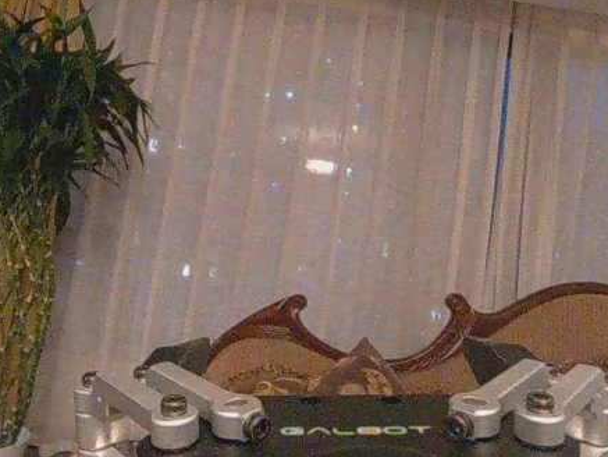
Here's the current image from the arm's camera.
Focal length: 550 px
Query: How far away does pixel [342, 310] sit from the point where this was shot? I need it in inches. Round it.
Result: The camera is 101 inches from pixel [342, 310].
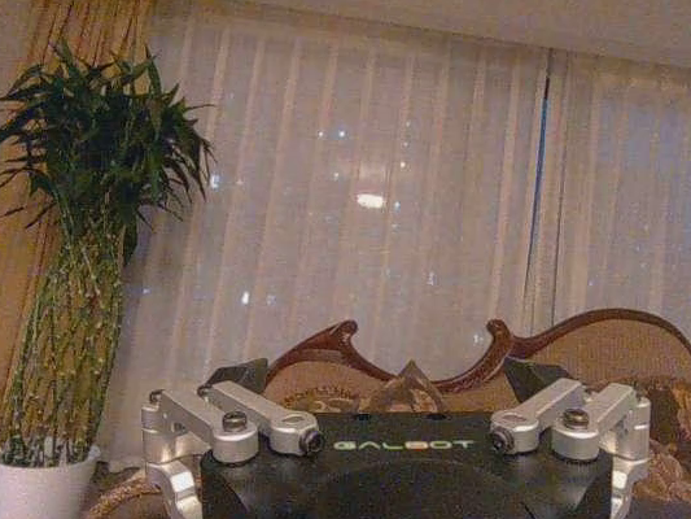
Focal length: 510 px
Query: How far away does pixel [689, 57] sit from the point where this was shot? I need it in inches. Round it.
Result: The camera is 92 inches from pixel [689, 57].
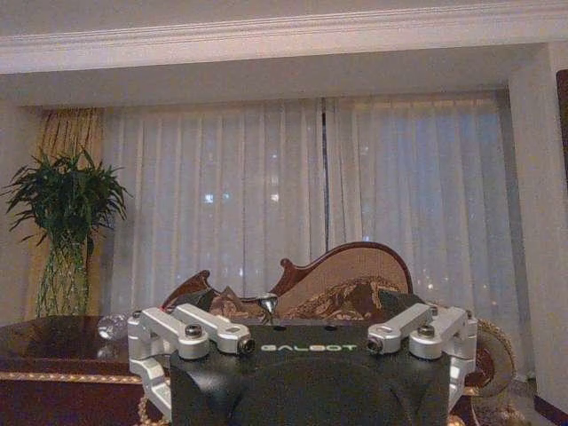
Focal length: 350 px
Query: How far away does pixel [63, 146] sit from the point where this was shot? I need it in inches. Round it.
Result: The camera is 124 inches from pixel [63, 146].
